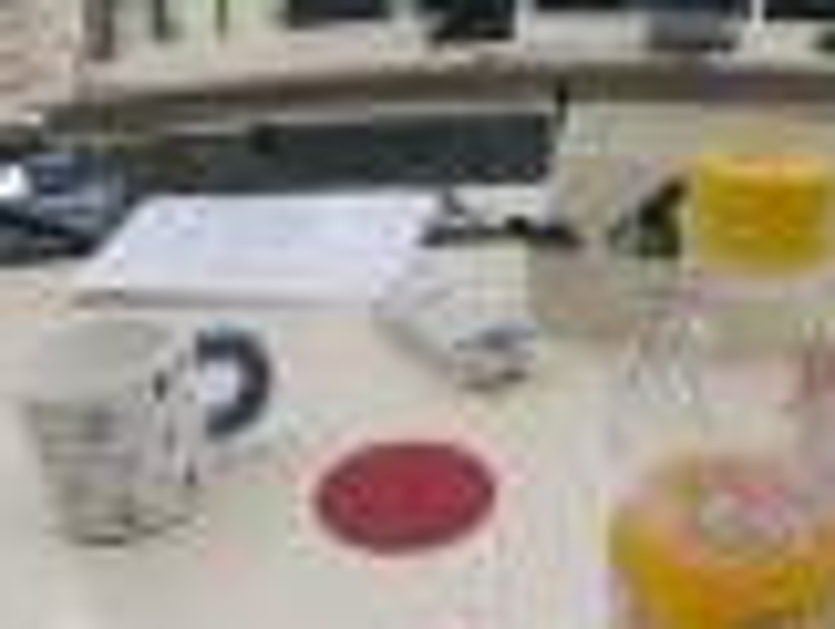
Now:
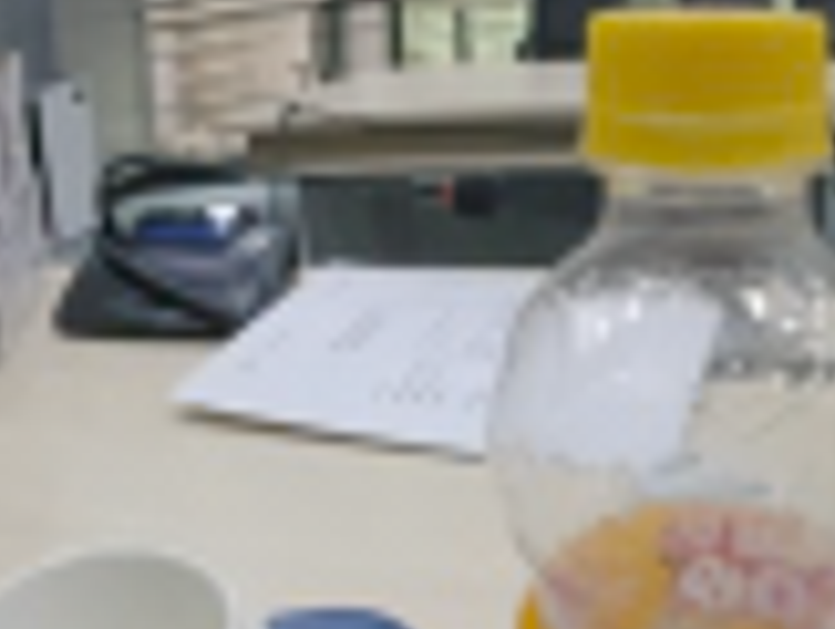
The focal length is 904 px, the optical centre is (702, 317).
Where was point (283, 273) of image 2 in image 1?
[125, 205]
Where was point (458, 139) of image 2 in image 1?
[231, 102]
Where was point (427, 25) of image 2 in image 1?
out of view
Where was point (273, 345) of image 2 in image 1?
[131, 250]
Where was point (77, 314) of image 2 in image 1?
out of view
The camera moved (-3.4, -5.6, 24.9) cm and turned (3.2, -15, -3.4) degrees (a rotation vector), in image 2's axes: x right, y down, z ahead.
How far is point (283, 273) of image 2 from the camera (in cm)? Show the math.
Same point in image 1: (125, 205)
Lens distortion: too large to triangulate
Depth ≈ 63.0 cm
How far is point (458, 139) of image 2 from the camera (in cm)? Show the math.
Same point in image 1: (231, 102)
Lens distortion: too large to triangulate
Depth ≈ 169.1 cm
